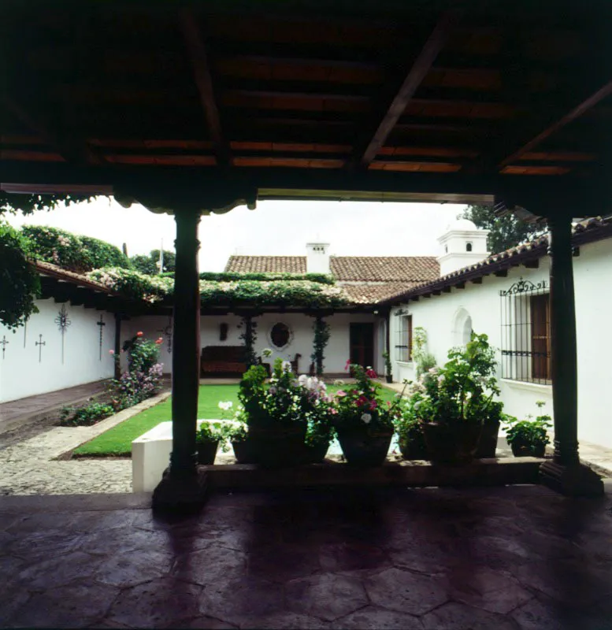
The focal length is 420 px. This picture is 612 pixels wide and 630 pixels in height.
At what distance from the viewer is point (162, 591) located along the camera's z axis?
2.13 m

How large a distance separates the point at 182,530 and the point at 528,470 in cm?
295

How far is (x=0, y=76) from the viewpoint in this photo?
212 cm

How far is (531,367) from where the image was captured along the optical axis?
7328 mm

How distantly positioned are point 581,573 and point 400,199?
281cm

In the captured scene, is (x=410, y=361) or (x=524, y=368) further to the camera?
(x=410, y=361)

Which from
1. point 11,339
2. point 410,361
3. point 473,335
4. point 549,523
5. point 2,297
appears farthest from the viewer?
point 410,361

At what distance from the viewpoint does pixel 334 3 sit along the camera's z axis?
5.60 feet

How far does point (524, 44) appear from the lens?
2.03 metres

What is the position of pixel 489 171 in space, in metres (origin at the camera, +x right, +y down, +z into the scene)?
(1.49, -1.16, 3.43)

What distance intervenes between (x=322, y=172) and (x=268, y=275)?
14308 mm

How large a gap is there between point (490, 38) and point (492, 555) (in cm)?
278

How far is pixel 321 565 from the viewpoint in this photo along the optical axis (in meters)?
2.38

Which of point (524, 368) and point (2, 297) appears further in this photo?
point (524, 368)

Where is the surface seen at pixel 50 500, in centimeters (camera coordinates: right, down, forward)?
(-197, 143, 327)

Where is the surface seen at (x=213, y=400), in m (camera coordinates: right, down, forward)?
(-2.17, 1.99, 9.88)

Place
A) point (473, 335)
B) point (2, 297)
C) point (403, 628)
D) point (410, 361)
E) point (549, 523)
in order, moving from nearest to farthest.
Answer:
point (403, 628)
point (549, 523)
point (473, 335)
point (2, 297)
point (410, 361)

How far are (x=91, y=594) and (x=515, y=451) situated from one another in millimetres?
3737

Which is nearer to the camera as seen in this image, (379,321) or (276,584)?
(276,584)

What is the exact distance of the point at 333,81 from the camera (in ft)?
7.66

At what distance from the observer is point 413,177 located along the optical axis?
3.46m

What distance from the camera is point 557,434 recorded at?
364cm

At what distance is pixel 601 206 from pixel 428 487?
281 cm
